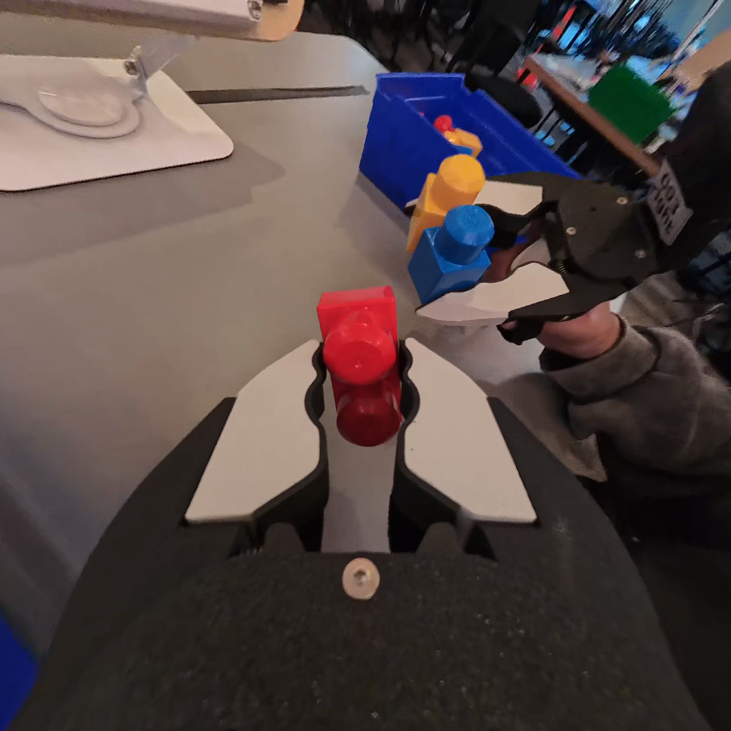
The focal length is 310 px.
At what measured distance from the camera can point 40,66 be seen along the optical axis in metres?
0.297

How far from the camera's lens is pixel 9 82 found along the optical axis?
0.895 ft

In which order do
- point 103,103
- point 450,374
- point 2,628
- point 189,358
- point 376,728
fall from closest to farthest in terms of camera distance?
point 376,728
point 450,374
point 2,628
point 189,358
point 103,103

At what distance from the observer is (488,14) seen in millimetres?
1532

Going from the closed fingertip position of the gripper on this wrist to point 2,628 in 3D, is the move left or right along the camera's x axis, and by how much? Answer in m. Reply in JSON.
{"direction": "left", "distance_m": 0.165}

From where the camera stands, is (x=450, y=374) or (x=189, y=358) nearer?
(x=450, y=374)

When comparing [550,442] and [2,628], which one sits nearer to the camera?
[2,628]

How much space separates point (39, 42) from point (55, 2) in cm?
25.5

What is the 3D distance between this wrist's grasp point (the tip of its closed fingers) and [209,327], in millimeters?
161

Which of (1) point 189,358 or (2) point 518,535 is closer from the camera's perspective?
(2) point 518,535

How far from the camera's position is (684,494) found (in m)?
0.307

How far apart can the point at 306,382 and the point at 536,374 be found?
1.139 feet

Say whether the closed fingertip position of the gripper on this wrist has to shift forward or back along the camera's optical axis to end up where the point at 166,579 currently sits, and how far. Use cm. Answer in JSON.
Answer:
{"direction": "back", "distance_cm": 9.1}

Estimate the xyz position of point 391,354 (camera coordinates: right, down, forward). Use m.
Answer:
(0.009, -0.004, 0.111)

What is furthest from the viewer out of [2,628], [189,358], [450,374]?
[189,358]

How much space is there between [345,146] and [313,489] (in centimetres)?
50.5

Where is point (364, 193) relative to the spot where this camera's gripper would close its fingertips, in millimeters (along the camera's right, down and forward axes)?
(0, -218, 263)

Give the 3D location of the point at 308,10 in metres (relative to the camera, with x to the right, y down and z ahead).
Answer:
(-0.448, -2.816, 2.430)

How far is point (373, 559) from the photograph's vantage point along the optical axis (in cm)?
5.1

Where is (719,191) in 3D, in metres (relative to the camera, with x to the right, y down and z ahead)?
(0.162, -0.080, 0.141)

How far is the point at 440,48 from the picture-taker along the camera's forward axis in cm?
316.5

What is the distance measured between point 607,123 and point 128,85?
163.3cm

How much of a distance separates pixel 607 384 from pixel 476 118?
43.5 cm

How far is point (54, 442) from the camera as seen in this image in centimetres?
17.8

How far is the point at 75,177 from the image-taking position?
0.844 ft

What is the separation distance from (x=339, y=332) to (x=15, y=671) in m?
0.210

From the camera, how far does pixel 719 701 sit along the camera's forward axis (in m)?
0.211
